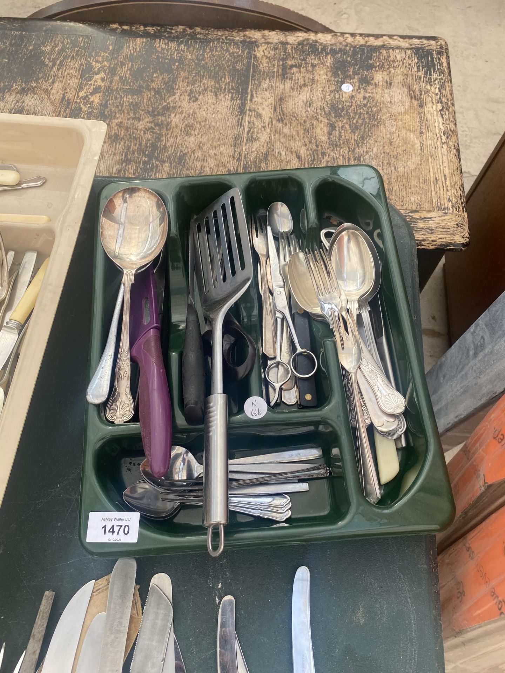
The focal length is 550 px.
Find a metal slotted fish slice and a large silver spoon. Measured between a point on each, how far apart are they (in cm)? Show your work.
Metal slotted fish slice: at (217, 301), depth ≈ 53.8 cm
Large silver spoon: at (130, 253), depth ≈ 57.1 cm
Offset across the image ≈ 10.6 cm
Depth offset = 57.1 - 53.8 = 3.3 cm
Total distance = sqrt(offset across the image^2 + depth offset^2) = sqrt(10.6^2 + 3.3^2) = 11.1 cm
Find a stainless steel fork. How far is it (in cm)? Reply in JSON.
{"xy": [346, 357], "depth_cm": 53.8}
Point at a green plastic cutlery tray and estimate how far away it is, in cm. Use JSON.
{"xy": [278, 424], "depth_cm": 51.3}
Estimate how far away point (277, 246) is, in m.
0.626
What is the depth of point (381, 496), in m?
0.512
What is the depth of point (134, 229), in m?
0.582
